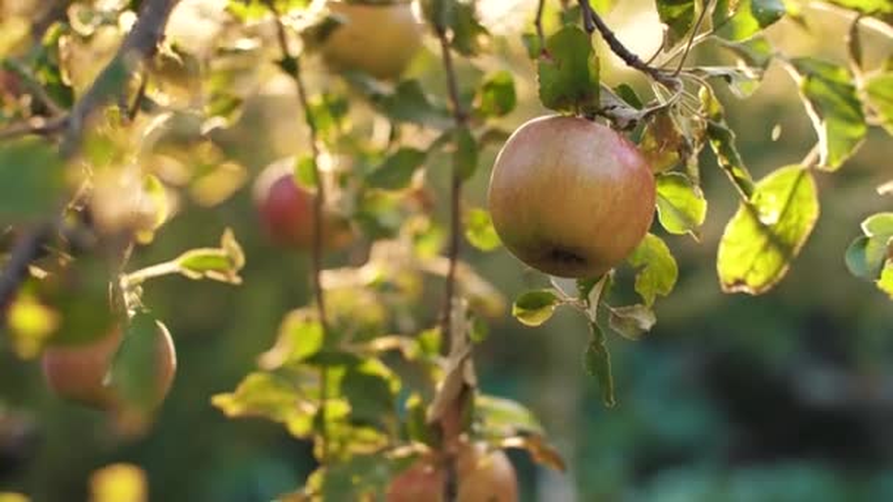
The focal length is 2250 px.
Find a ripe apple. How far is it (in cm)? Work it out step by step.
Location: (570, 195)
Endpoints: (497, 157), (644, 235)
Size in the image = √((644 − 497)² + (235 − 157)²) = 166 px
Real size ≈ 7.0 cm
Distance = focal length × real size / size in the image = 2250 × 7.0 / 166 = 94.9 cm
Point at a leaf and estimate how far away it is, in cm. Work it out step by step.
Location: (768, 231)
Endpoints: (730, 291), (807, 169)
Size in the image = √((807 − 730)² + (291 − 169)²) = 144 px
Real size ≈ 6.9 cm
Distance = focal length × real size / size in the image = 2250 × 6.9 / 144 = 107.8 cm
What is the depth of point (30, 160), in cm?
69.3
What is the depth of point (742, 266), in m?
1.07
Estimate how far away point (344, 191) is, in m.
1.33
